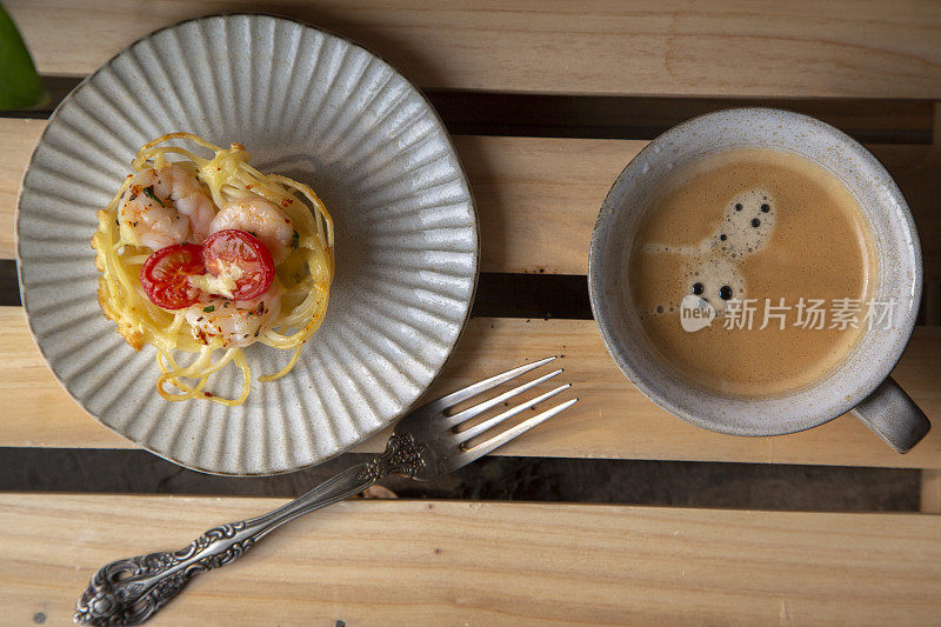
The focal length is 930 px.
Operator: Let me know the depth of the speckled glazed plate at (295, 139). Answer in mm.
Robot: 325 mm.
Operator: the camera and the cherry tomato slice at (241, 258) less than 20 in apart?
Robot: Yes.
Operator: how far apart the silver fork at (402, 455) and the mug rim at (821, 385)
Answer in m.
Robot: 0.148 m.
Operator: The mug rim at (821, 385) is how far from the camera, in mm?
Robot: 311 mm.
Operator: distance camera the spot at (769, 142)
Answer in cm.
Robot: 30.9 cm.
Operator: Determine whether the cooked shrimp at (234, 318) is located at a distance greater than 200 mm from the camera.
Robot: Yes.
